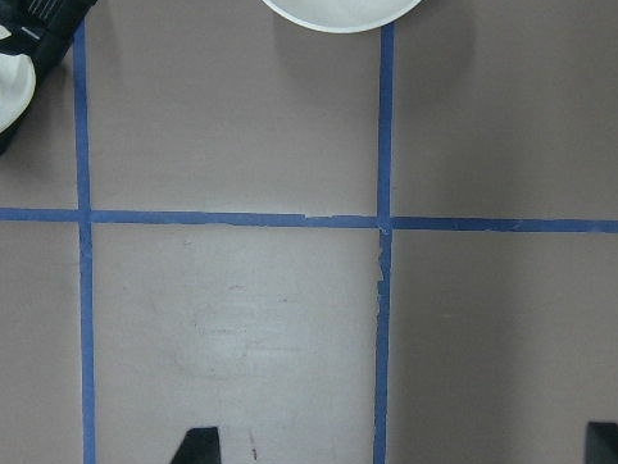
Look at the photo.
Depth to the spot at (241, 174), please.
46.9 cm.
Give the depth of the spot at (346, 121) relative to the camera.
45.5 cm.
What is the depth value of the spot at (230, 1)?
44.8 cm.
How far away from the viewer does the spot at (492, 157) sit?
44.7 cm.
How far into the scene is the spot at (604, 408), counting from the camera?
46.8 cm.
